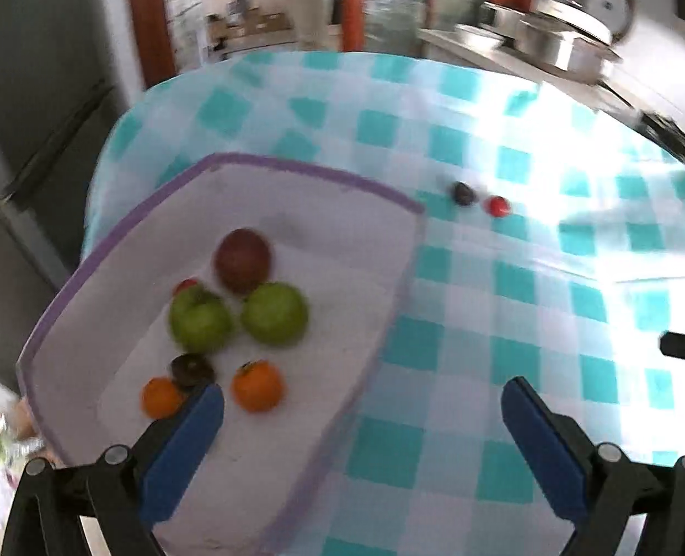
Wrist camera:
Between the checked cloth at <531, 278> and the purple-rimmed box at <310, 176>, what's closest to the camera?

purple-rimmed box

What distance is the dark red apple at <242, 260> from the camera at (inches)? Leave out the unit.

12.4

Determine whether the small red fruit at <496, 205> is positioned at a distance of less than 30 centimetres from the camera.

No.

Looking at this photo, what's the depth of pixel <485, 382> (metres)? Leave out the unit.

0.292

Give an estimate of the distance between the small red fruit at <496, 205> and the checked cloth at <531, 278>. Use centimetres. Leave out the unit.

12.0

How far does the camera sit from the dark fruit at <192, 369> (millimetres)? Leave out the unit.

275

